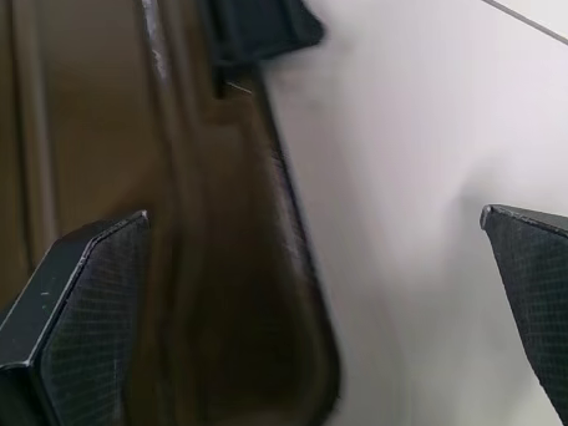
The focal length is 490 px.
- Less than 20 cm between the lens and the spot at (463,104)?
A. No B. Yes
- B. Yes
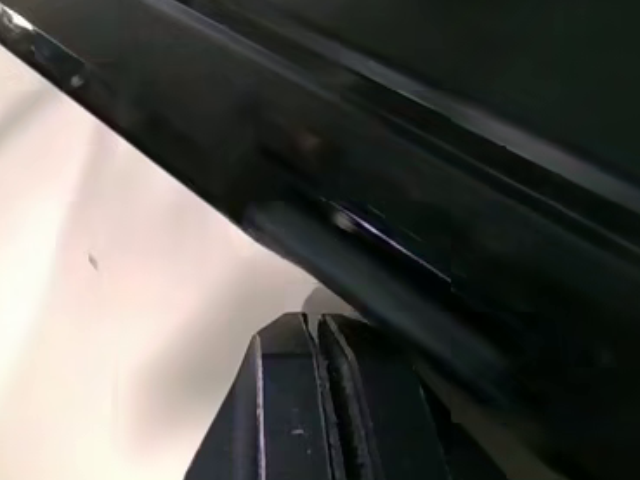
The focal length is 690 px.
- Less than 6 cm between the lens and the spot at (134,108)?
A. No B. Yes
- A. No
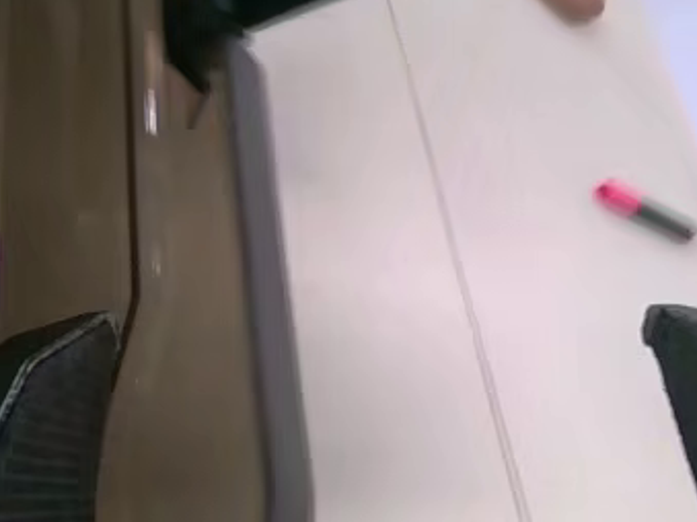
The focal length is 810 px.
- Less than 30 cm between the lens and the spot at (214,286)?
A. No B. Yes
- B. Yes
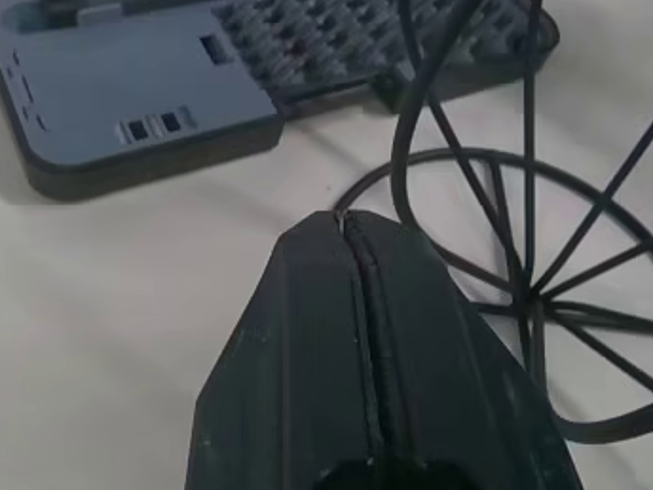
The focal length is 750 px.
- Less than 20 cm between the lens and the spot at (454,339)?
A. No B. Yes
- B. Yes
